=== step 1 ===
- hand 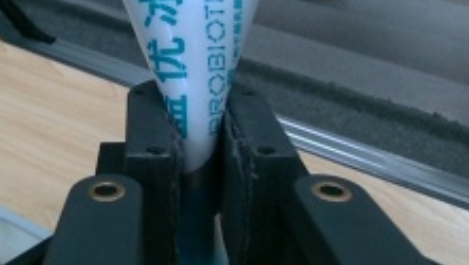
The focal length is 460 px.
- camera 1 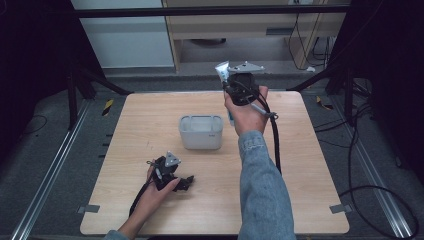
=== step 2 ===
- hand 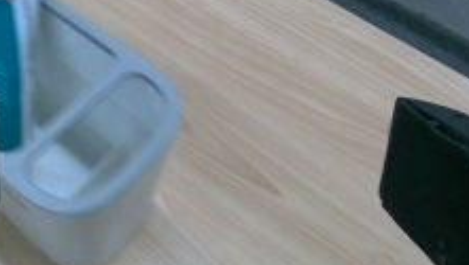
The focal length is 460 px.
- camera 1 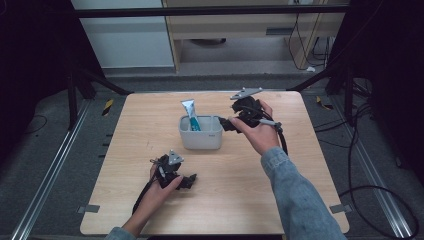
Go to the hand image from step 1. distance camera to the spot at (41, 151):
430 millimetres
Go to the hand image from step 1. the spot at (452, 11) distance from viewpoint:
1907 millimetres
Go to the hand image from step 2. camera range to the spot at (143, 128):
223 millimetres
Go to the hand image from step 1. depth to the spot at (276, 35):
1635 millimetres
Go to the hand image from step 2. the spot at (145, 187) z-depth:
211 millimetres
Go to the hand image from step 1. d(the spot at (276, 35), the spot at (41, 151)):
1301 millimetres
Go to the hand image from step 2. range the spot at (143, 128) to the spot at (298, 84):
171 millimetres
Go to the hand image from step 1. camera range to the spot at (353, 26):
1734 millimetres
